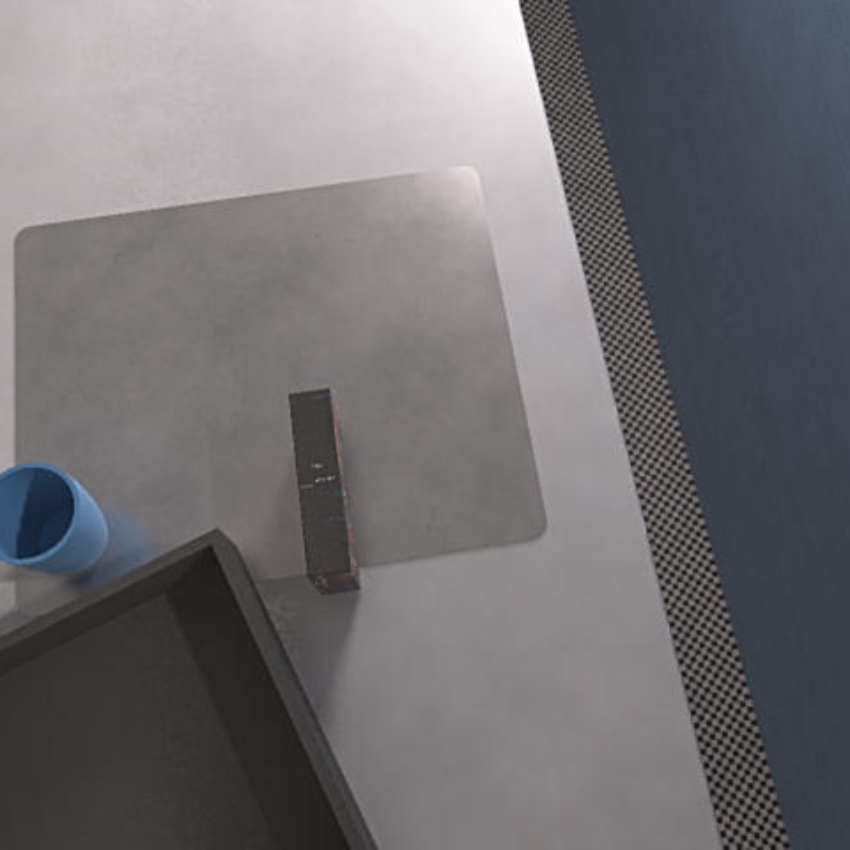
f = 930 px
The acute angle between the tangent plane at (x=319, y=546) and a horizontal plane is 0 deg.
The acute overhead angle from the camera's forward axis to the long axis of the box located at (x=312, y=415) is 5 deg.
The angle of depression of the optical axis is 71 deg.
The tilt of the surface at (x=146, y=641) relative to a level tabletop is 0 deg.
